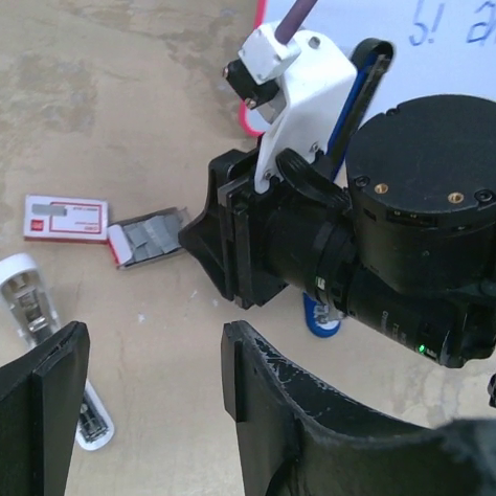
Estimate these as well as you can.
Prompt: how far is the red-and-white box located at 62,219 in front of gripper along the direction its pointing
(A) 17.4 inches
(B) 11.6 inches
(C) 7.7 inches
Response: (C) 7.7 inches

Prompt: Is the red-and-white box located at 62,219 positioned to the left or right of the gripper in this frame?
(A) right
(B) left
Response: (B) left

